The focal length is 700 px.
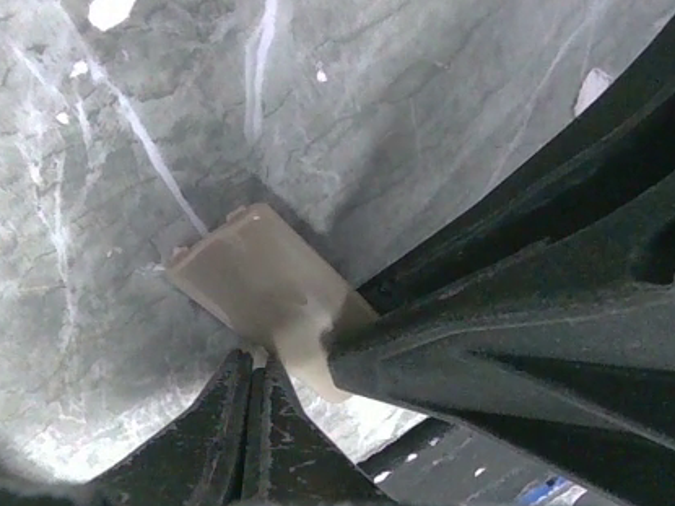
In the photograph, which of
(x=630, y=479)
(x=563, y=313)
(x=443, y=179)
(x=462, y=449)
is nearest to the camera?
(x=563, y=313)

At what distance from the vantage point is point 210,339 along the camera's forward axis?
142 mm

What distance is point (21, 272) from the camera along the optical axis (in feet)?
0.377

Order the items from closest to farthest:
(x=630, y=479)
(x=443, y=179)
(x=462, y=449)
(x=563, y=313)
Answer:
(x=563, y=313) < (x=630, y=479) < (x=443, y=179) < (x=462, y=449)

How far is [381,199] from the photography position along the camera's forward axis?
0.147 meters

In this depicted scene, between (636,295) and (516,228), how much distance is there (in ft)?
0.110

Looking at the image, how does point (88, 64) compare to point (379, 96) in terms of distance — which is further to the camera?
point (379, 96)

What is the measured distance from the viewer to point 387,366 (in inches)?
5.21

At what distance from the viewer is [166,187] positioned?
0.396 ft

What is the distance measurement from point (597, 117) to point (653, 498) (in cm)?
6.4

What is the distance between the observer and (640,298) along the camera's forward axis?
87mm

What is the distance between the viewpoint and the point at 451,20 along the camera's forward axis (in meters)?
0.133

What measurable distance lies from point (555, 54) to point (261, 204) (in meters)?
0.070

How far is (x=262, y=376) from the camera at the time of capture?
12.7 centimetres

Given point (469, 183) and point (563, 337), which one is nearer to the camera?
point (563, 337)

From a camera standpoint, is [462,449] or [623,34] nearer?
[623,34]

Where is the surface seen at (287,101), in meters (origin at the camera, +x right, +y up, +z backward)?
(-0.009, 0.026, -0.124)

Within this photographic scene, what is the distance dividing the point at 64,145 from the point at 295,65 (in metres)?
0.041

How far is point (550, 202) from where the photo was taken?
0.373ft

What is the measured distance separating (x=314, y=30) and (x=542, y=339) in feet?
0.206

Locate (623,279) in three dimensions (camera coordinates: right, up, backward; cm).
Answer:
(3.5, -0.3, -8.8)

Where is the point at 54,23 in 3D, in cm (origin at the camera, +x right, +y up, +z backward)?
(-4.1, 3.3, -9.9)

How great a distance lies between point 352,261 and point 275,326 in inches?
0.92
